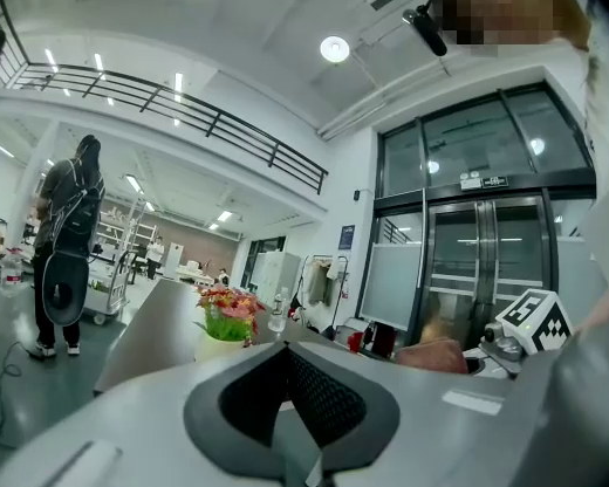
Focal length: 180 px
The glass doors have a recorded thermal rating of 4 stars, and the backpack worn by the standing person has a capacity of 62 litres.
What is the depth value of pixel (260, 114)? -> Around 3.4m.
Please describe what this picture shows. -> A wide-angle view from a gripper shows a bright, high-ceilinged indoor space with a potted arrangement of flowers on a table, a person standing at the left, an upper level with a railing, and large dark-framed glass doors at the right.
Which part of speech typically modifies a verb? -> An adverb
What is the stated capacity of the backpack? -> 62 litres
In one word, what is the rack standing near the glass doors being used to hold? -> Clothes
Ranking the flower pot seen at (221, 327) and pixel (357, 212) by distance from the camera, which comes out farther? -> Pixel (357, 212).
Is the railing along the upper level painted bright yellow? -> No, the railing along the upper level is black.
